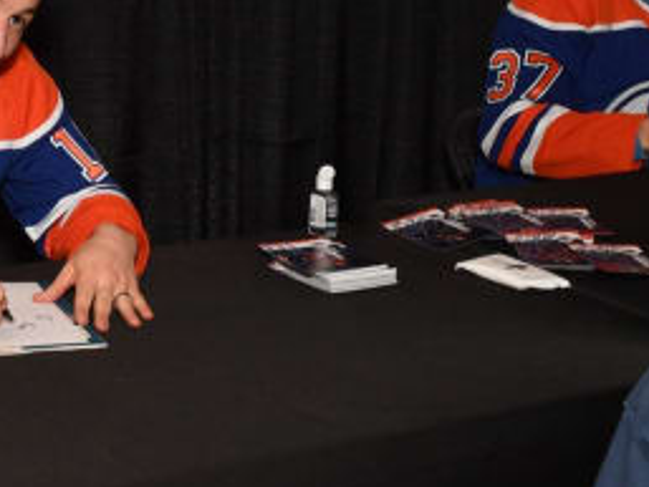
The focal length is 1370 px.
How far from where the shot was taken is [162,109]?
3475 millimetres

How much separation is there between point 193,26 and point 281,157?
17.6 inches

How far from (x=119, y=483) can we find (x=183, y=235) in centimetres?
224

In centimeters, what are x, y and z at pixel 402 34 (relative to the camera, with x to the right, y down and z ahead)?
(22, -59, 384)

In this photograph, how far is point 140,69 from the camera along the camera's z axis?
3.44 metres

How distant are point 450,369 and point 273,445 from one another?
0.33m

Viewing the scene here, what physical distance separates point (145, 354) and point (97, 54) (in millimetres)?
1731

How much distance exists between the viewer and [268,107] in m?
3.65

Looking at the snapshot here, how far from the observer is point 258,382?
1673mm

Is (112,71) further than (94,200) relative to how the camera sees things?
Yes

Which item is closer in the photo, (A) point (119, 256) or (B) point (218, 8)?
(A) point (119, 256)

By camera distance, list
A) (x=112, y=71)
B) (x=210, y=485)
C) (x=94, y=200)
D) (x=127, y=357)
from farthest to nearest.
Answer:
1. (x=112, y=71)
2. (x=94, y=200)
3. (x=127, y=357)
4. (x=210, y=485)

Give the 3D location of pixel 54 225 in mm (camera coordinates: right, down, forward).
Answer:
(-468, -31, 2392)

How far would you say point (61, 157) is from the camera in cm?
243

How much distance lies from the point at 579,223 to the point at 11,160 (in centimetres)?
101

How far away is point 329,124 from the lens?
3794mm

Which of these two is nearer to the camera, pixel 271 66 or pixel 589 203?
pixel 589 203

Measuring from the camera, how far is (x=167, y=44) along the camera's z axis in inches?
135

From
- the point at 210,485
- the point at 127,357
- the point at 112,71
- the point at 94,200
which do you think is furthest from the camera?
the point at 112,71

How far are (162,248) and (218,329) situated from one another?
41 centimetres

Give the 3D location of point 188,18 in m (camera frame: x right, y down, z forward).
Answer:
(-0.34, -0.57, 3.45)

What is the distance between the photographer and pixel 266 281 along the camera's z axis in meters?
2.06

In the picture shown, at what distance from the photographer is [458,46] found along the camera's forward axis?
3957mm
